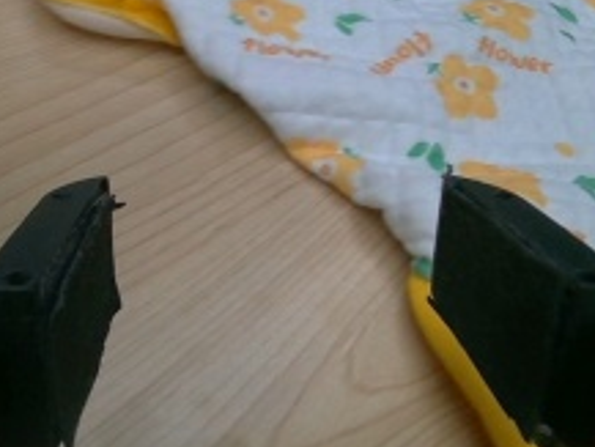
I'm checking: the dress near (459, 37) further than 7 in from the camera? Format: JSON -> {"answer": true}
Estimate the distance between the camera and the surface at (519, 67). (Unit: inches) Format: JSON -> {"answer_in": 9.1}
Checking: how far is the surface at (387, 146) from my camera right now? (Unit: inches) Format: JSON -> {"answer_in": 7.9}
Is the surface at (160, 379) more remote from the camera than the surface at (6, 86)? Format: JSON -> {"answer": false}
